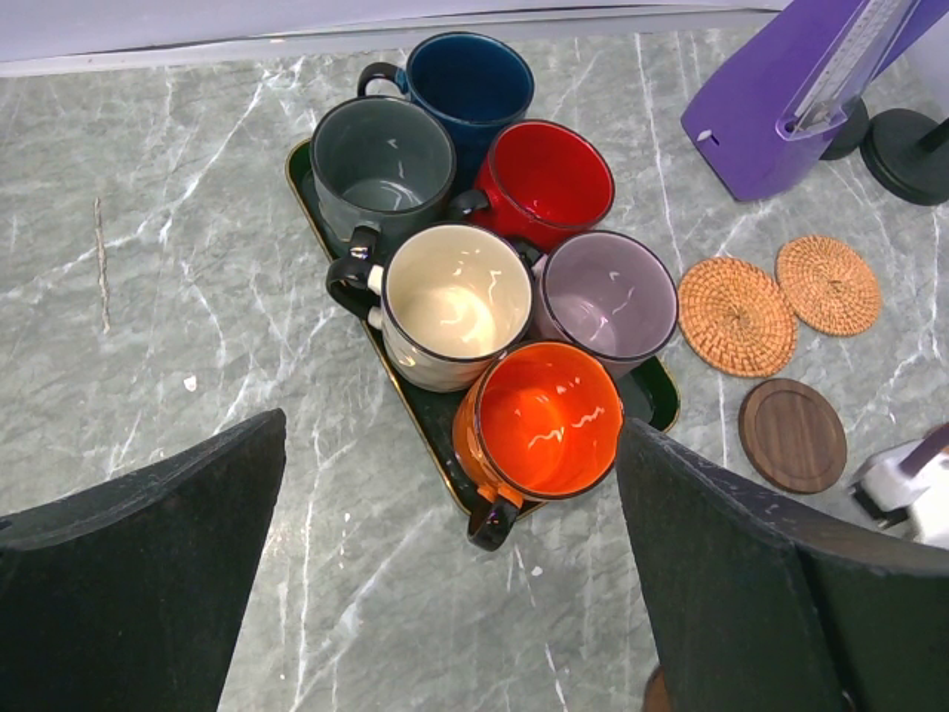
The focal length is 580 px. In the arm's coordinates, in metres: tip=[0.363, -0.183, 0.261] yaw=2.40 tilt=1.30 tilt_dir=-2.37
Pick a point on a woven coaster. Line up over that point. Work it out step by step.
Woven coaster: at (736, 318)
Where the gripper would land: (387, 537)
Gap right in the image ~ 0.268 m
Gap up in the image ~ 0.179 m
Image right, in the arm's axes = (cos(yaw), sin(yaw)) = (cos(2.40), sin(2.40)) = (-0.737, 0.675)
Image up, in the arm's axes = (-sin(yaw), cos(yaw)) = (-0.675, -0.737)
Move = gap right * image right + gap up * image up = 0.268 * (-0.737, 0.675) + 0.179 * (-0.675, -0.737) = (-0.318, 0.049) m
Target = tip + move = (0.363, -0.183) + (-0.318, 0.049) = (0.045, -0.134) m
Length of the move = sqrt((-0.318)**2 + 0.049**2) = 0.322 m
Lined up to begin with (within 0.02 m)? 0.322 >= 0.02, so no
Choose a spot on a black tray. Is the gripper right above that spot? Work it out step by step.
Black tray: at (650, 393)
Where the gripper would land: (387, 537)
Gap right in the image ~ 0.185 m
Gap up in the image ~ 0.108 m
Image right, in the arm's axes = (cos(yaw), sin(yaw)) = (cos(2.40), sin(2.40)) = (-0.737, 0.675)
Image up, in the arm's axes = (-sin(yaw), cos(yaw)) = (-0.675, -0.737)
Move = gap right * image right + gap up * image up = 0.185 * (-0.737, 0.675) + 0.108 * (-0.675, -0.737) = (-0.209, 0.045) m
Target = tip + move = (0.363, -0.183) + (-0.209, 0.045) = (0.154, -0.138) m
Length of the move = sqrt((-0.209)**2 + 0.045**2) = 0.214 m
Lined up (within 0.02 m)? 0.214 >= 0.02, so no
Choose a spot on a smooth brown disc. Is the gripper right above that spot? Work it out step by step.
Smooth brown disc: at (789, 426)
Where the gripper would land: (387, 537)
Gap right in the image ~ 0.299 m
Gap up in the image ~ 0.091 m
Image right, in the arm's axes = (cos(yaw), sin(yaw)) = (cos(2.40), sin(2.40)) = (-0.737, 0.675)
Image up, in the arm's axes = (-sin(yaw), cos(yaw)) = (-0.675, -0.737)
Move = gap right * image right + gap up * image up = 0.299 * (-0.737, 0.675) + 0.091 * (-0.675, -0.737) = (-0.282, 0.135) m
Target = tip + move = (0.363, -0.183) + (-0.282, 0.135) = (0.081, -0.048) m
Length of the move = sqrt((-0.282)**2 + 0.135**2) = 0.313 m
Lined up (within 0.02 m)? 0.313 >= 0.02, so no
